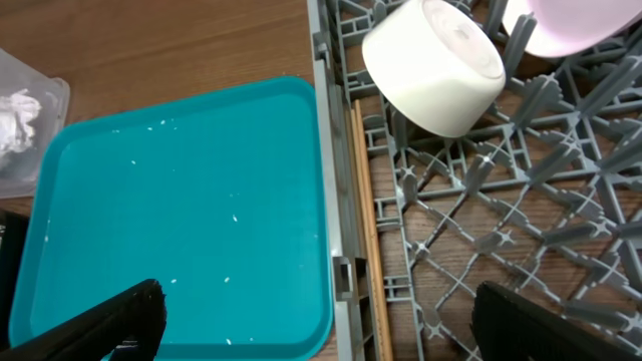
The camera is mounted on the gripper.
How much up or down, in gripper terms, separates the jaws' aim from the small white cup seen at x=431, y=56 (metres)?

Up 0.056 metres

How far is the small white cup seen at x=431, y=56 beyond where the jaws currently end, along the gripper axis (metres)?

0.162 metres

In image terms, is the small white cup seen at x=431, y=56 left of the end effector? True or false?

False

